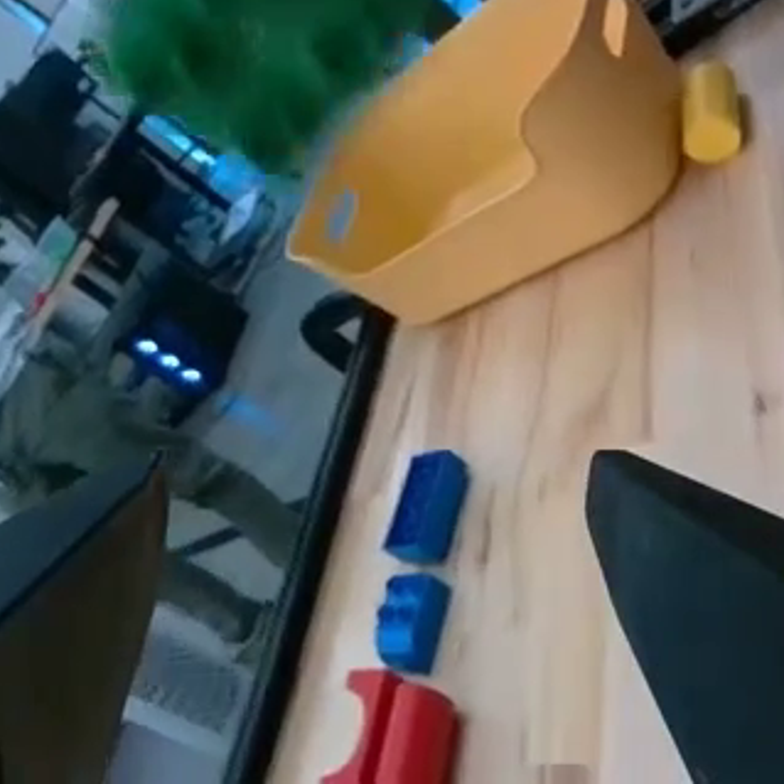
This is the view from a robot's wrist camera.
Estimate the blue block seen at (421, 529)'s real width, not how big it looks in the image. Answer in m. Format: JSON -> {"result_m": 0.038}
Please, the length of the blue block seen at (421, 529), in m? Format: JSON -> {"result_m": 0.069}
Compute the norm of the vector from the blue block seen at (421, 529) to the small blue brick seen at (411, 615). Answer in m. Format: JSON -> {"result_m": 0.050}
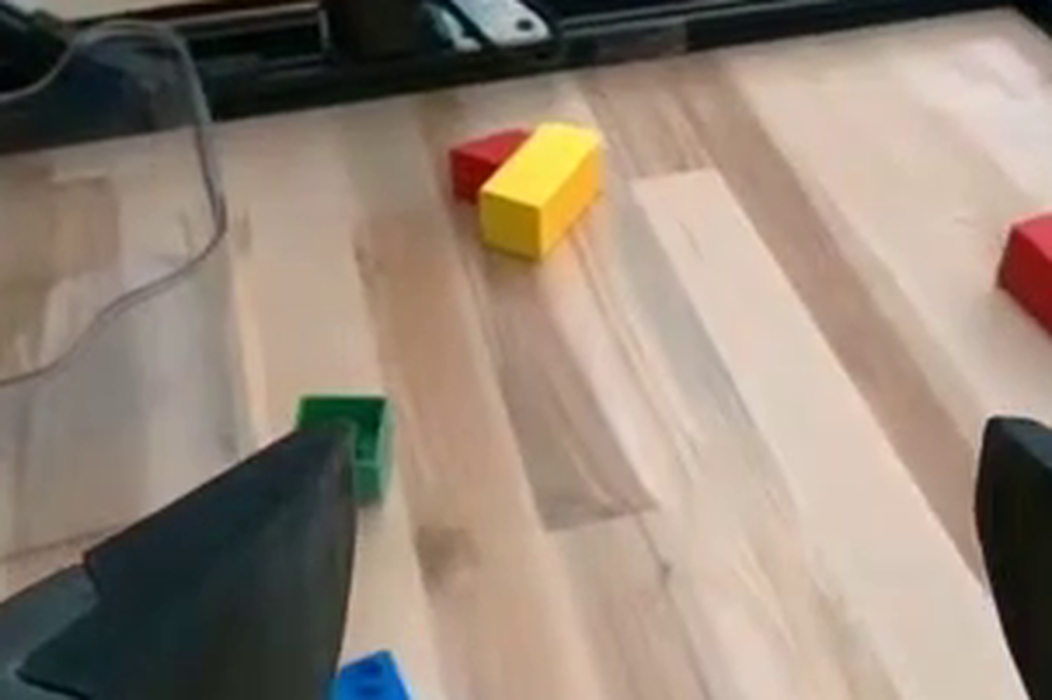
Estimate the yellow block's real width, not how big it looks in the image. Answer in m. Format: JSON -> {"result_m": 0.039}
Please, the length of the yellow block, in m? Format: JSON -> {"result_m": 0.073}
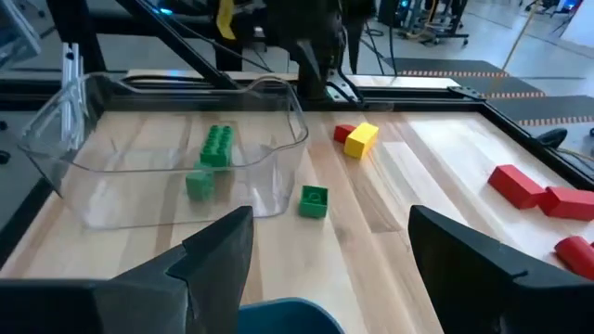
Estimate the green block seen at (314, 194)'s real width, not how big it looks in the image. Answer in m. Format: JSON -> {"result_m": 0.032}
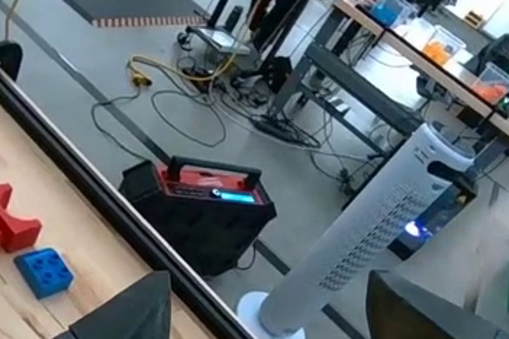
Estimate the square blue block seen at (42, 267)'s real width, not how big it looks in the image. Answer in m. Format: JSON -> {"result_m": 0.035}
